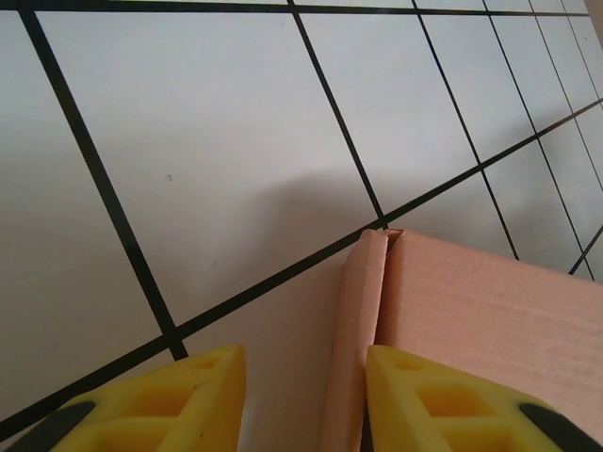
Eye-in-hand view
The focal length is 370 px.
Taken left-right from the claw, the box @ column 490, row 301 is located 5.3cm right.
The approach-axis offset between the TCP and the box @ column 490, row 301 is 1.7cm.
